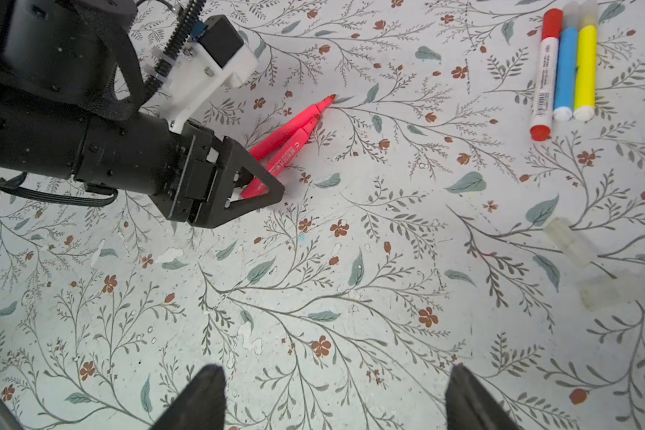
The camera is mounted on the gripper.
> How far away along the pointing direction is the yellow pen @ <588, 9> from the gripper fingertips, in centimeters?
32.0
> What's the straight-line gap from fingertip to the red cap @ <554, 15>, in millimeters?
402
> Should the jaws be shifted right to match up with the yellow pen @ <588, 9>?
Yes.
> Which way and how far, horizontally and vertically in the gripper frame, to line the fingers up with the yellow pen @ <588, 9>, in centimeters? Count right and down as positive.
(25.6, -7.7)
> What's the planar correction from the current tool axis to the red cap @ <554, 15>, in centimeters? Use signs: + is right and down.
(22.6, -7.1)
